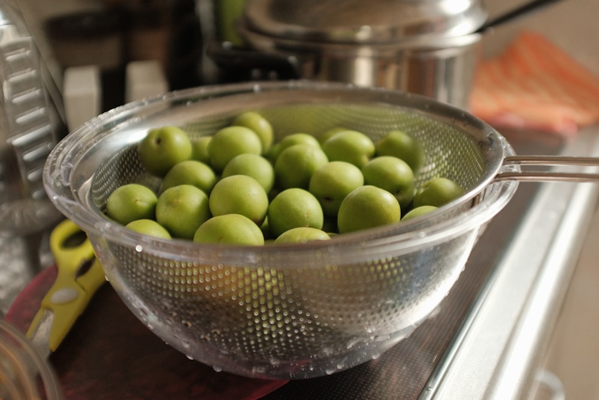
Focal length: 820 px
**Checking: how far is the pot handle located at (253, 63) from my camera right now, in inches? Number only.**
26.4

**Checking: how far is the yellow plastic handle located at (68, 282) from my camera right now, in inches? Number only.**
20.9

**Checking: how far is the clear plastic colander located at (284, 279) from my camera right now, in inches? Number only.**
15.8

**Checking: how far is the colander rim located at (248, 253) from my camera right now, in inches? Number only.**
15.2

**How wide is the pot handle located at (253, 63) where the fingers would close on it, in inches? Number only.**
1.0

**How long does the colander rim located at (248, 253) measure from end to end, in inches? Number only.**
9.3

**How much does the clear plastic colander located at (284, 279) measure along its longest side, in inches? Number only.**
9.2

